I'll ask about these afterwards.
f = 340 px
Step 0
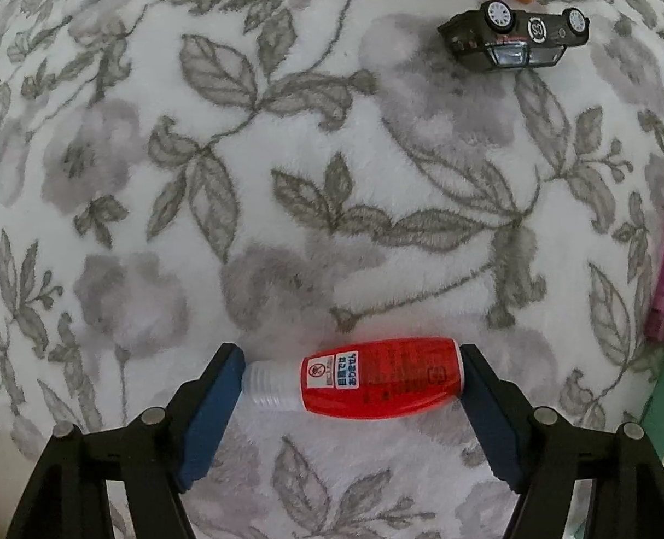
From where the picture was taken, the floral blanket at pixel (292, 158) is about 12 cm away.
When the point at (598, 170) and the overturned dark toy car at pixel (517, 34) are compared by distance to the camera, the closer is the overturned dark toy car at pixel (517, 34).
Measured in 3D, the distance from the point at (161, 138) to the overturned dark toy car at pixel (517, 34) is 15 cm.
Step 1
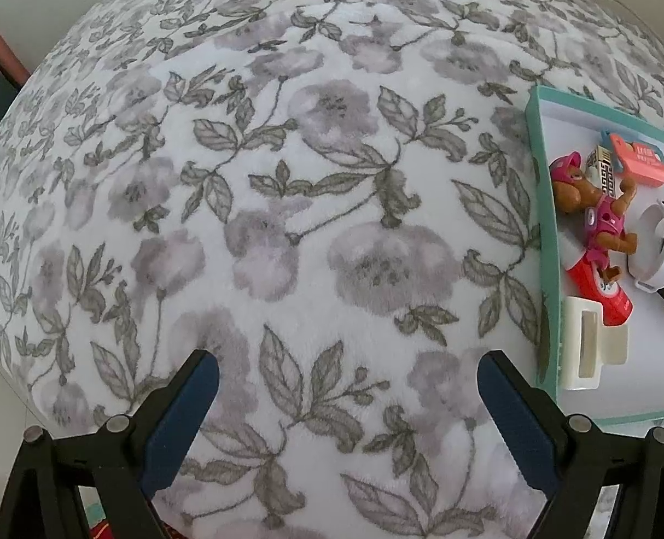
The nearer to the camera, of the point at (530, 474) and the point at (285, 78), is the point at (530, 474).
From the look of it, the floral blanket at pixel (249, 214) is 22 cm from the camera.
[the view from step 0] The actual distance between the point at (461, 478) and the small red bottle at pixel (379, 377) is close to 8 cm.
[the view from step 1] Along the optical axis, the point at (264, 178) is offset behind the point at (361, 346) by 4 cm.
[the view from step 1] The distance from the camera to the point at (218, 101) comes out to 25 cm.
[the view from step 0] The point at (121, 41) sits 12 cm from the camera.
